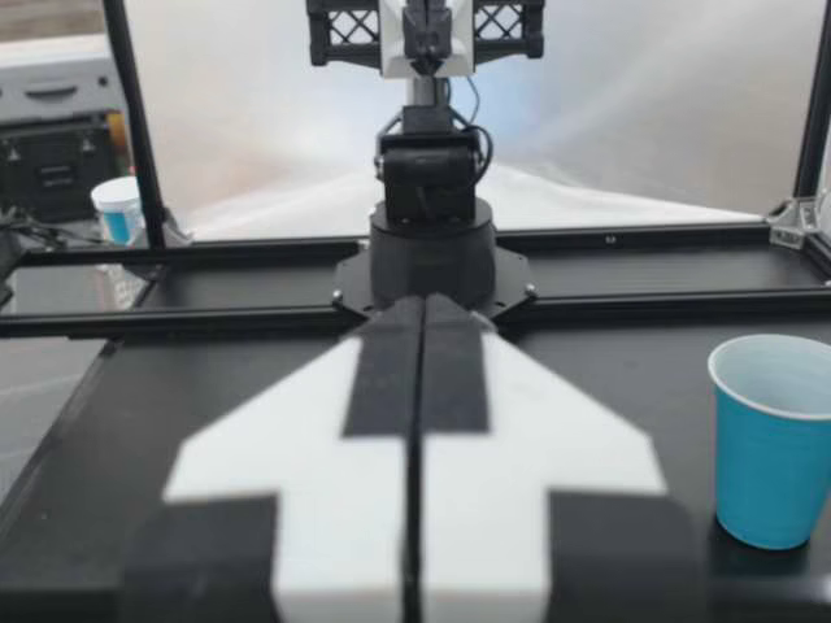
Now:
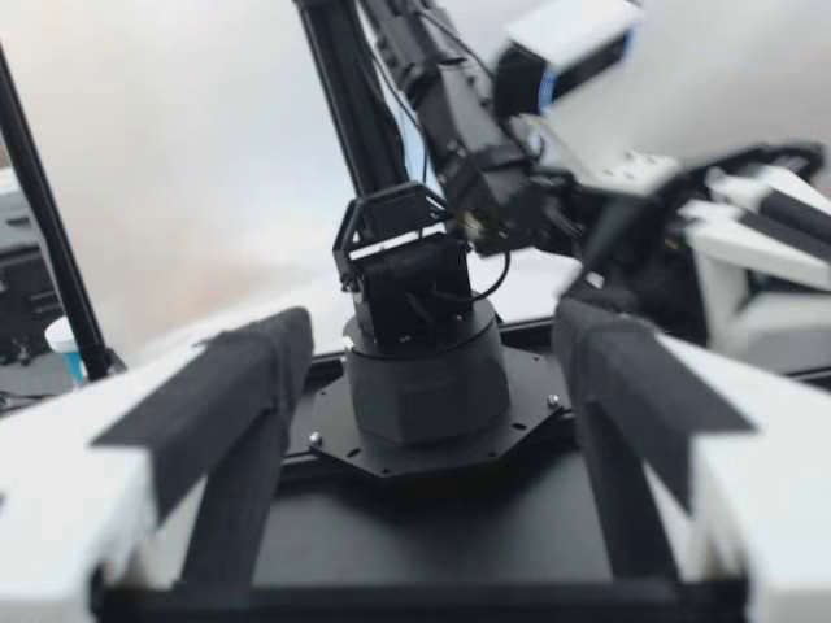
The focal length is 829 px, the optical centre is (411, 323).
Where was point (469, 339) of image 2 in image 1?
[469, 230]
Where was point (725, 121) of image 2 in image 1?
[703, 82]
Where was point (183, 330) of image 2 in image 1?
[226, 201]
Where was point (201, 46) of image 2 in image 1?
out of view
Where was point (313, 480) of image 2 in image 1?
[331, 328]
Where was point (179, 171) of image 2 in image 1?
[241, 65]
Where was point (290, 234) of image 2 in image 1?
[326, 131]
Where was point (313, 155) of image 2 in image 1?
[354, 66]
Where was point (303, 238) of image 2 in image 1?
[336, 136]
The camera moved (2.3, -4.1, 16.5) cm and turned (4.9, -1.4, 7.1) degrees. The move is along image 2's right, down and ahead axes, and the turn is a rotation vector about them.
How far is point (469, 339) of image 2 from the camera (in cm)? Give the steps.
In image 1: (469, 230)
Lens distortion: small
Without the rotation = (469, 230) rotated by (-4.9, 1.4, -7.1) degrees = (481, 293)
Shift in y = 293 - 339 = -46 px
Pixels from centre = 293 - 323 = -30 px
Depth = (focal length × move down - pixels from centre × move ahead) / shift = (829 × (-4.1) - (-30) × 16.5) / (-46) = (-3398.9 - (-495)) / (-46) = -2903.9 / (-46) = 63.1 cm
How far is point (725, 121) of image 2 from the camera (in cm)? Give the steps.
In image 1: (703, 82)
Lens distortion: small
Without the rotation = (703, 82) rotated by (-4.9, 1.4, -7.1) degrees = (692, 121)
Shift in x = 692 - 725 = -33 px
Pixels from centre = 692 - 411 = 281 px
Depth = (focal length × move right - pixels from centre × move ahead) / shift = (829 × 2.3 - 281 × 16.5) / (-33) = (1906.7 - 4636.5) / (-33) = -2729.8 / (-33) = 82.7 cm
